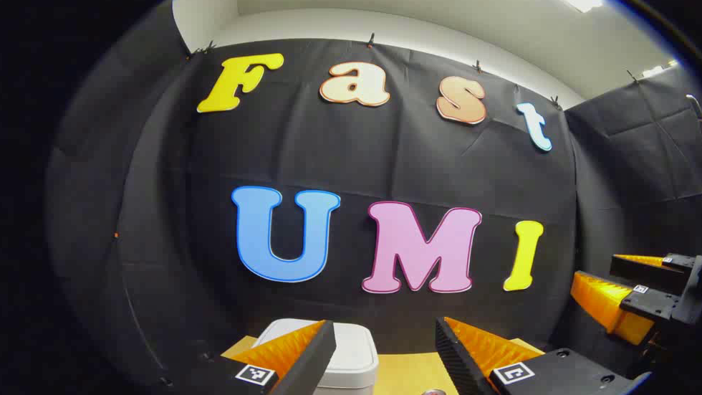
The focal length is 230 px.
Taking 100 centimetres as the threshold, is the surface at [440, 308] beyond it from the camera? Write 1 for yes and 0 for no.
0

